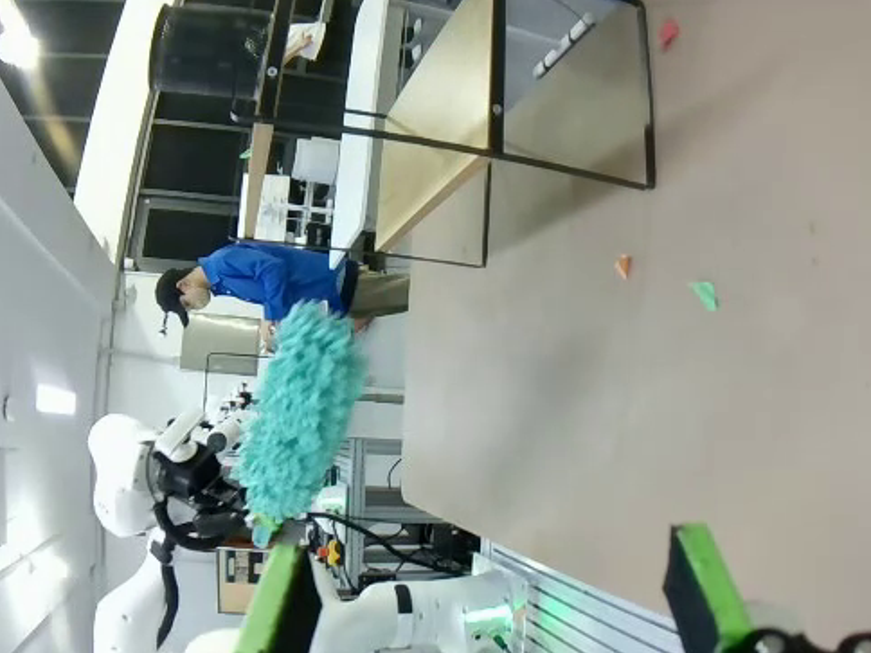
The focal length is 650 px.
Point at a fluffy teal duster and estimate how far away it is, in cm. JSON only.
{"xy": [314, 380], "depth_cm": 58.3}
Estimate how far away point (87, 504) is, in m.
4.626
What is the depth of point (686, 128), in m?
0.493
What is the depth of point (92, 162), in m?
4.689
